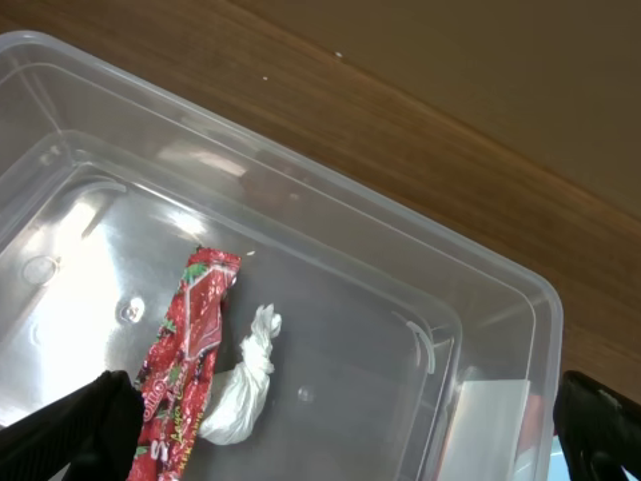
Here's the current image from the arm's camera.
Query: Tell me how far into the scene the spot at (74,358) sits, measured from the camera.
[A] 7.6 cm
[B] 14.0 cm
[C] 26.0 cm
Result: [C] 26.0 cm
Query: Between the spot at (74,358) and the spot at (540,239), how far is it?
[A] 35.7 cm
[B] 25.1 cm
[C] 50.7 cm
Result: [A] 35.7 cm
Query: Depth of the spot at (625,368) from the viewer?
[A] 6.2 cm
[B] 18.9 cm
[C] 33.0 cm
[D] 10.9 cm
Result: [C] 33.0 cm
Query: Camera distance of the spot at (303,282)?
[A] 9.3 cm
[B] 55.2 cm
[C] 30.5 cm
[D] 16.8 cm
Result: [C] 30.5 cm
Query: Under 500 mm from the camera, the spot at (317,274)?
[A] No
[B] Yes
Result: [B] Yes
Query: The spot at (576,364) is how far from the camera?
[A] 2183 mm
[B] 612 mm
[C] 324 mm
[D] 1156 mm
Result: [C] 324 mm
